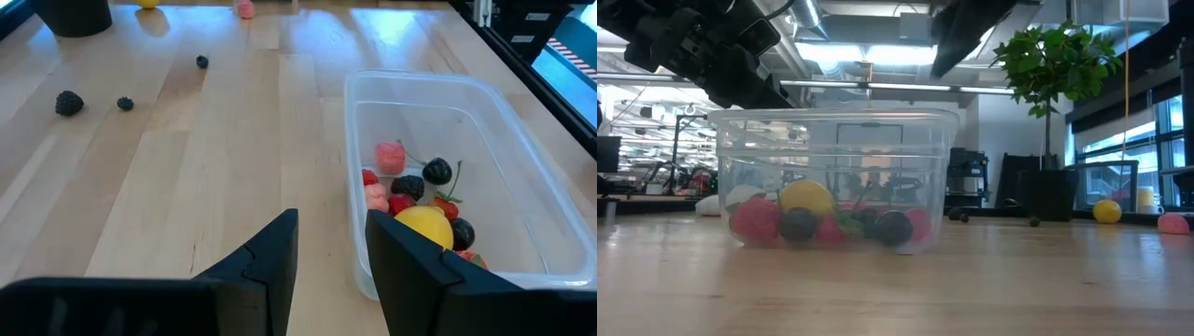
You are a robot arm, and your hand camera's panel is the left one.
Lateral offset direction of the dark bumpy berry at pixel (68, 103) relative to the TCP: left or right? left
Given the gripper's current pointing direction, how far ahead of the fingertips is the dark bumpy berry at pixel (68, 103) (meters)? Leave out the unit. 0.233
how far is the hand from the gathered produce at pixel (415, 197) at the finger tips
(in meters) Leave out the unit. 0.185
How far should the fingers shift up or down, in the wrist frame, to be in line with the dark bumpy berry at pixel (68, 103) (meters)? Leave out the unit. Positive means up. 0.013
